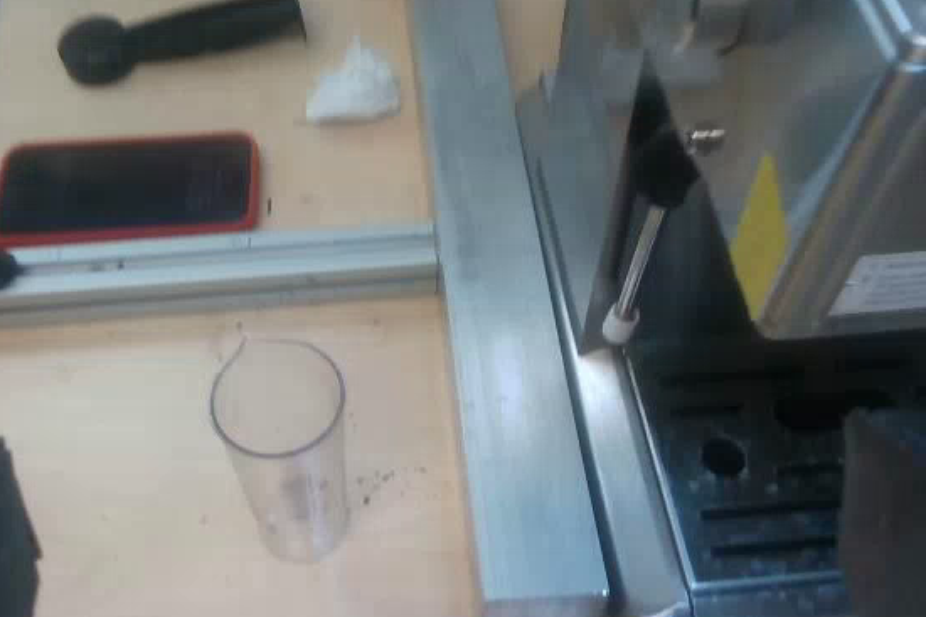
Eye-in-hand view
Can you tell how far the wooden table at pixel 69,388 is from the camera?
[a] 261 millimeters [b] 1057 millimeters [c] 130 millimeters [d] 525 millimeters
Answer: [d] 525 millimeters
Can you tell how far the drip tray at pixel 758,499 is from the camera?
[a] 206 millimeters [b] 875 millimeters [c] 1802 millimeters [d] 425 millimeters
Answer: [d] 425 millimeters
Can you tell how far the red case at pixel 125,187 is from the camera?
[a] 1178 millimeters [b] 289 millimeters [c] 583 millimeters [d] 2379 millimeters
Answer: [c] 583 millimeters
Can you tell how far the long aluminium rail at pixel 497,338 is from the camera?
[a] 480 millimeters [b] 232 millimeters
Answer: [a] 480 millimeters
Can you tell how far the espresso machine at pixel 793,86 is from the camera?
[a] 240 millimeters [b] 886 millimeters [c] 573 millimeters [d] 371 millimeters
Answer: [a] 240 millimeters
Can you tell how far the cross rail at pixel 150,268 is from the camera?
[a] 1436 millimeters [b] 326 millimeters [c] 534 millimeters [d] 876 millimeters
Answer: [c] 534 millimeters
